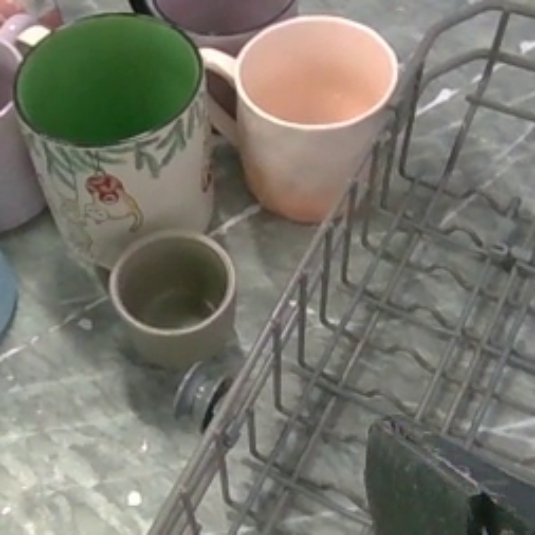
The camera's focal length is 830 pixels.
1. What depth would a depth sensor at the camera report for the green-lined mug (millimeters)?
498 millimeters
2. What gripper opening do I need for the green-lined mug (millimeters)?
97 millimeters
